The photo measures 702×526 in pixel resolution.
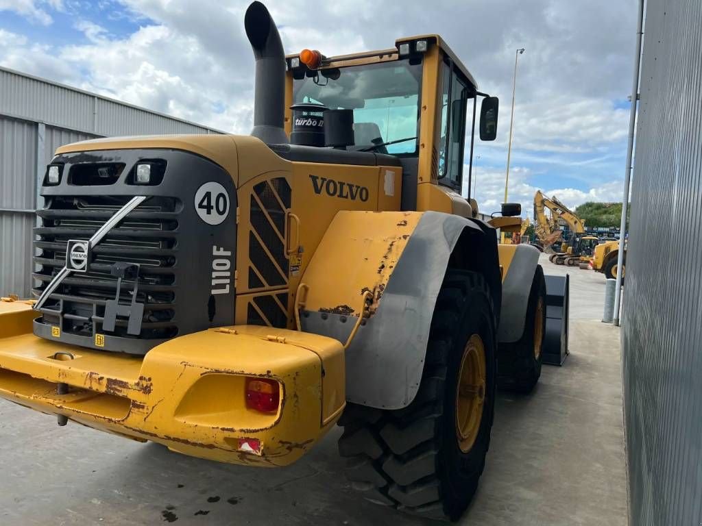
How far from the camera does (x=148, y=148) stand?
2.48m

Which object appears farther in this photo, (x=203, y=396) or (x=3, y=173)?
(x=3, y=173)

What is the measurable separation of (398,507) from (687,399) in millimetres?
1711

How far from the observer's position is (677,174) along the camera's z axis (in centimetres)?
196

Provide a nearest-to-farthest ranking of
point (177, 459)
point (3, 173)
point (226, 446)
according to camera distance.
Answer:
point (226, 446) < point (177, 459) < point (3, 173)

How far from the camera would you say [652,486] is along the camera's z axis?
1.98 meters

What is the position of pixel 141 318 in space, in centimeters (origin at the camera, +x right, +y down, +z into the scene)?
(-90, 24, 231)

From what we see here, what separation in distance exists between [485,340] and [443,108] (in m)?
1.78

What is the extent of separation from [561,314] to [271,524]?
4.82 metres

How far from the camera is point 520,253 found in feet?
17.6

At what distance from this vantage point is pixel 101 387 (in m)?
2.20

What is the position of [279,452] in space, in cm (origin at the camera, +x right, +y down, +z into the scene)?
(-27, 71, 201)

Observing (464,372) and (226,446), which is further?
(464,372)

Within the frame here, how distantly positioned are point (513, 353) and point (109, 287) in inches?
152

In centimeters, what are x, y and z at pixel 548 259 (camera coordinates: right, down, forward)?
(1181, -23, 3219)

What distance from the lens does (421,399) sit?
2.64m

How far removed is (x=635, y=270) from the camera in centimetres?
495

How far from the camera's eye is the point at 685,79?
75.6 inches

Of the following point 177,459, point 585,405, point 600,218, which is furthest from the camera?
point 600,218

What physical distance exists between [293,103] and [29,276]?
978 centimetres

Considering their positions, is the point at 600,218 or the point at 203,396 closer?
the point at 203,396

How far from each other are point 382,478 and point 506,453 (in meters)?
1.65

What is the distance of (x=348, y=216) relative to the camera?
3.22 meters
